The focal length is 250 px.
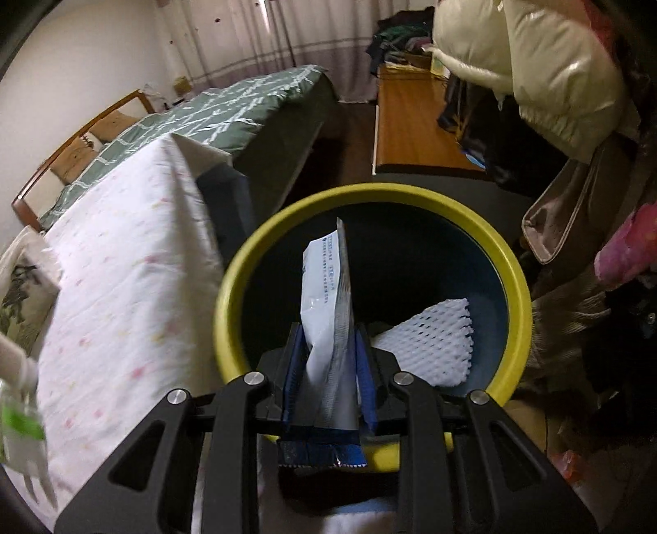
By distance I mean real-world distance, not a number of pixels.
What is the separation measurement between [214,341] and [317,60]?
2.957 meters

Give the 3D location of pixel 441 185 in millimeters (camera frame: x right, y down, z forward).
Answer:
(248, -178, 482)

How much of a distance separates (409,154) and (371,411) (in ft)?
1.816

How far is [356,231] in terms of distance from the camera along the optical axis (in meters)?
0.259

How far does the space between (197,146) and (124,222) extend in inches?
8.84

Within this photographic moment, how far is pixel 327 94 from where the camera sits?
1601mm

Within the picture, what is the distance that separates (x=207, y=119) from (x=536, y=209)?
1.358 m

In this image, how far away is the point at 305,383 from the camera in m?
0.091

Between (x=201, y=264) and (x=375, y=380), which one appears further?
(x=201, y=264)

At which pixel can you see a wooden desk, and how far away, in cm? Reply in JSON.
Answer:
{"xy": [410, 123], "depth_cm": 61.3}

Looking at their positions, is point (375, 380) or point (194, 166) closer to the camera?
point (375, 380)

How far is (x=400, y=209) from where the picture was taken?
0.777 feet

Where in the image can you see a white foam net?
(423,345)

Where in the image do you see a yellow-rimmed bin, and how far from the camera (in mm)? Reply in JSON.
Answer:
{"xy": [369, 193], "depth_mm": 236}

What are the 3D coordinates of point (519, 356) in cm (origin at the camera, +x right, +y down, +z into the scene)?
(12.3, 5.6, 11.8)

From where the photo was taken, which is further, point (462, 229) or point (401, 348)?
point (401, 348)

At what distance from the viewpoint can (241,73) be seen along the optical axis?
2.198m

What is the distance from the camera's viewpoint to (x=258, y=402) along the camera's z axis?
0.070 m

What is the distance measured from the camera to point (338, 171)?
1.615m

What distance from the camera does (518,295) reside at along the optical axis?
0.144 m
